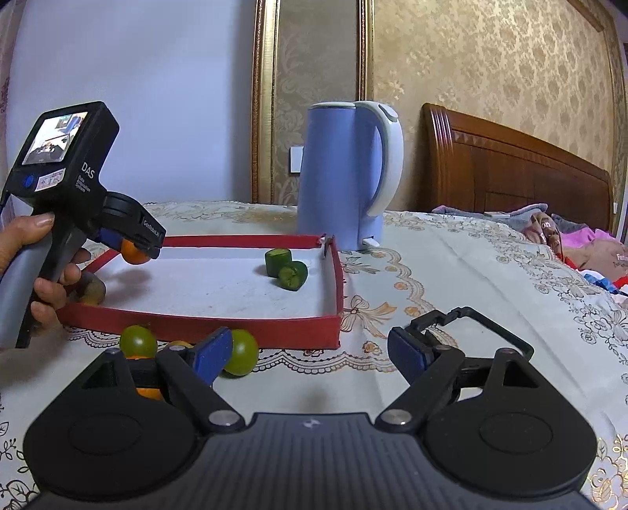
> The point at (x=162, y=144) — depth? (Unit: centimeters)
92.7 cm
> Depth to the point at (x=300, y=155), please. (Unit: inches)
37.0 in
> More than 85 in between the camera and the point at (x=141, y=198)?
no
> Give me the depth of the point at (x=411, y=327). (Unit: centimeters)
27.1 cm
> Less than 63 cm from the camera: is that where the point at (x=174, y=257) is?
yes
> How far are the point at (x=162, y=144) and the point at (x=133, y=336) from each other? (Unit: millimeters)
968 mm
